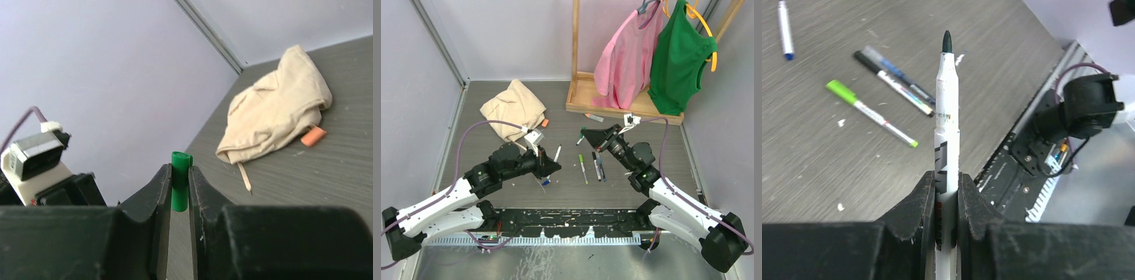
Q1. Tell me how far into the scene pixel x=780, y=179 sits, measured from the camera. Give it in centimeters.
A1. 29.6

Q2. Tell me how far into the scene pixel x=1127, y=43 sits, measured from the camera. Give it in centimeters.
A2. 62.0

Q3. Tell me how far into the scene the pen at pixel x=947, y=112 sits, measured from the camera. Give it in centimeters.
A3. 9.8

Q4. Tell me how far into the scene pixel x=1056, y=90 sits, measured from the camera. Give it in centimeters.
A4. 57.2

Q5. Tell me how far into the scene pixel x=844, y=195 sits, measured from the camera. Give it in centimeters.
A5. 32.3

